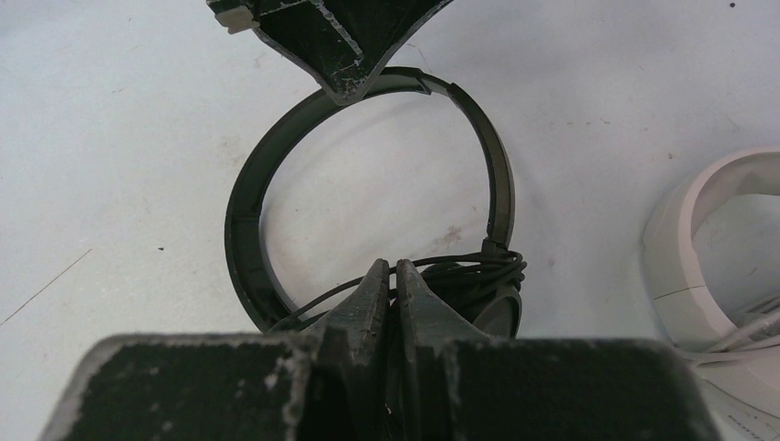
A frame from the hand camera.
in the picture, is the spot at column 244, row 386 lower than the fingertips yes
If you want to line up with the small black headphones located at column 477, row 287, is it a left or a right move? right
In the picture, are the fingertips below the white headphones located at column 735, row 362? no
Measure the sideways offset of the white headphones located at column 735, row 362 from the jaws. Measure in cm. 18.2cm right
